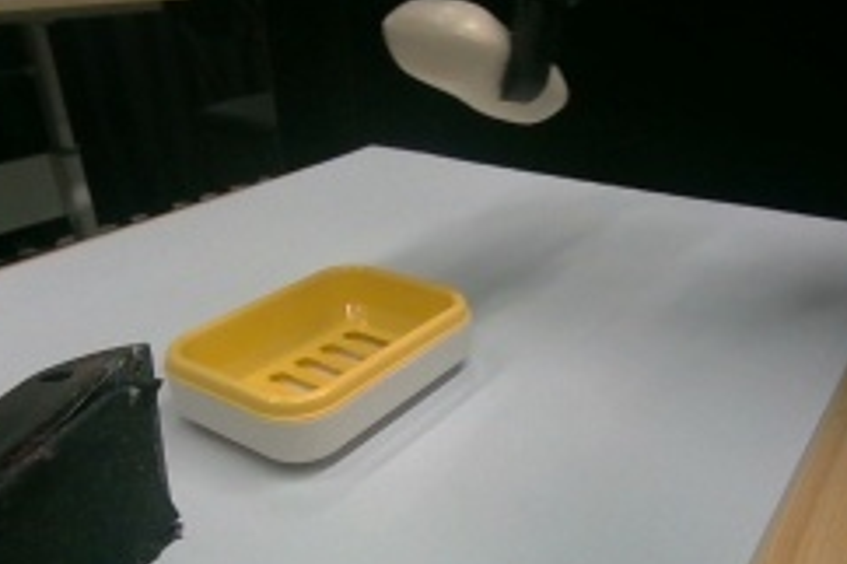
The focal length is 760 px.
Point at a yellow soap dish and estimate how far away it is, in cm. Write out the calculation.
Pixel: (292, 373)
Edge pixels: (198, 421), (465, 298)
Size in pixels = sqrt((465 - 198)^2 + (421 - 298)^2) = 294 px
True size: about 13.5 cm
Depth = focal length * true size / size in pixels = 760 * 13.5 / 294 = 34.9 cm
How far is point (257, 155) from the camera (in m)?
1.83
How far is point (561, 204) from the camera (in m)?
0.61
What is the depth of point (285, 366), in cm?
36.7
